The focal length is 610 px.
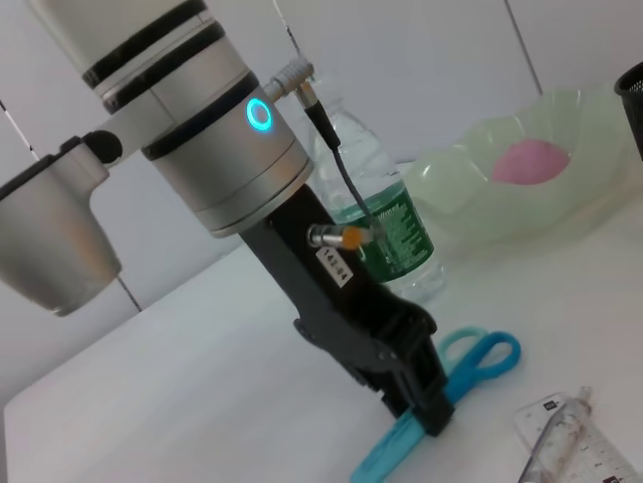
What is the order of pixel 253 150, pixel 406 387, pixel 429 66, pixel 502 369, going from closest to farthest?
pixel 253 150, pixel 406 387, pixel 502 369, pixel 429 66

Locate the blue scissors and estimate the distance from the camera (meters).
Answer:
(463, 379), 0.331 meters

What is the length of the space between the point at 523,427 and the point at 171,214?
67.7cm

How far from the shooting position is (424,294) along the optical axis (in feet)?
1.480

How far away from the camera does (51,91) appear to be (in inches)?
30.60

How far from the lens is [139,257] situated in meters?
0.849

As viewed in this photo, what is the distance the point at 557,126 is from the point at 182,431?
423mm

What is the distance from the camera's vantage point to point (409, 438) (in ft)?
1.018

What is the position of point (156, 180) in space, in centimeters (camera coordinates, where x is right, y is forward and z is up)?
(-24.0, 85.2, 8.7)

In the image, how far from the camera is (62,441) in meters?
0.551

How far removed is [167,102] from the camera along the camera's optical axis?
0.768ft

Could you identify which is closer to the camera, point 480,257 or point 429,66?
point 480,257

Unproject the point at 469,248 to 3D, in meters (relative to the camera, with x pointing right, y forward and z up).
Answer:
(0.118, 0.506, -0.004)

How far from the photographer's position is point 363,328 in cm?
27.9

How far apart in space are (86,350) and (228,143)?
631mm

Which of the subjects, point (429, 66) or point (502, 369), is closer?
point (502, 369)

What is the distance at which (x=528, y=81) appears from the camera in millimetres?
634

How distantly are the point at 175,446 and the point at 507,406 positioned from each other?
0.248 meters
